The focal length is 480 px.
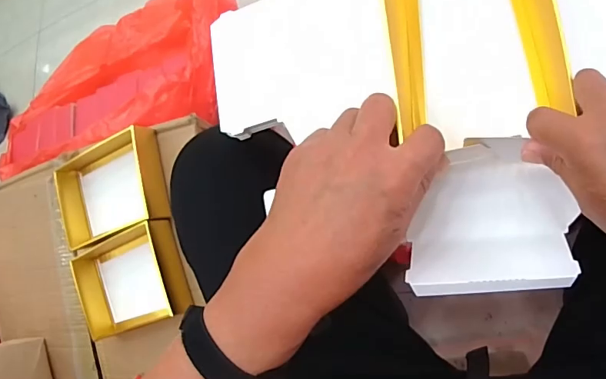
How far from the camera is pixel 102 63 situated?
939 millimetres

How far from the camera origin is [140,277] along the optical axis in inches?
25.65

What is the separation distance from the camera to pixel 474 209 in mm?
329

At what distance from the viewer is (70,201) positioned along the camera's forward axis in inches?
25.97

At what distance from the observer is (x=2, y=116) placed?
1164 mm

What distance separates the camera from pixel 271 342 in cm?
24.9

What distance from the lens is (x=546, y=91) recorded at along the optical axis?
0.31m

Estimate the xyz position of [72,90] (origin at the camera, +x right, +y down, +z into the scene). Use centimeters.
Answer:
(-50.2, -21.9, 92.0)

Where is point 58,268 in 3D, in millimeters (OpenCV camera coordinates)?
(-411, 117, 706)

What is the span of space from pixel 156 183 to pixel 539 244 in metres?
0.46

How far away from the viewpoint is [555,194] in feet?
1.02

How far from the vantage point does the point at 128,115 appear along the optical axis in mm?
690

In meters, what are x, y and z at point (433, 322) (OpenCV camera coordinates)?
(0.228, 0.234, 0.787)

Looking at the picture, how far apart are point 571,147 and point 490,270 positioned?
104 mm
